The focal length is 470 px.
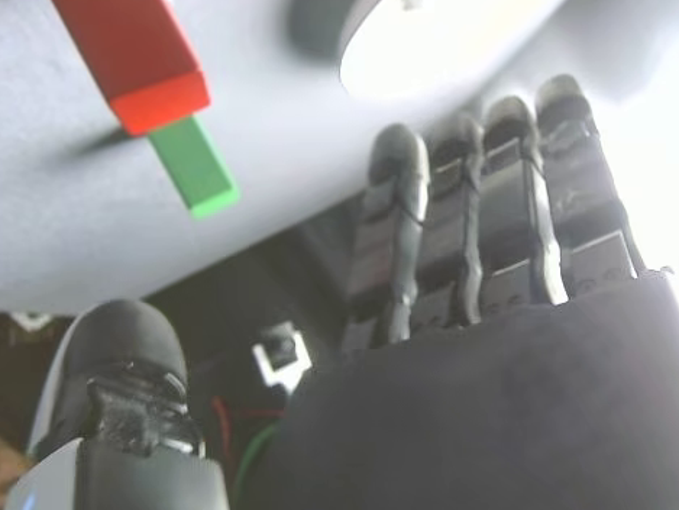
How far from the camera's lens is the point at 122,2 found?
153 mm

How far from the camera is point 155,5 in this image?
153mm

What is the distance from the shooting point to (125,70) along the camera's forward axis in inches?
5.90

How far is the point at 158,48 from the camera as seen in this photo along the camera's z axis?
0.497 ft
